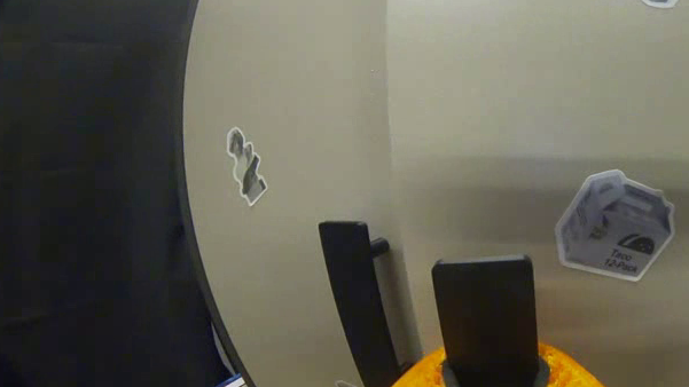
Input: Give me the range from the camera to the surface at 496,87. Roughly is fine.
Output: The estimated depth of the surface at 496,87 from the camera is 0.13 meters.
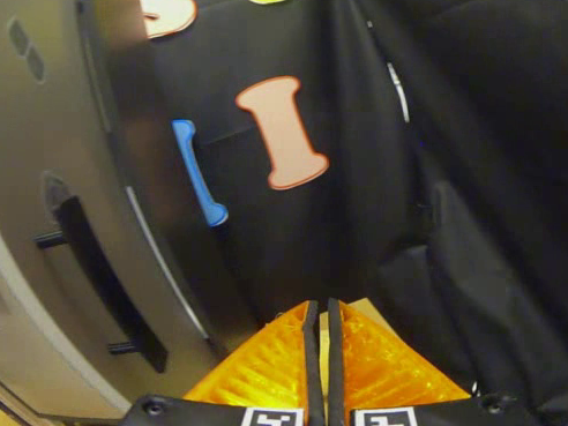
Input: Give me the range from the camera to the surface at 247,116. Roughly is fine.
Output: The estimated depth of the surface at 247,116 from the camera is 0.87 meters.
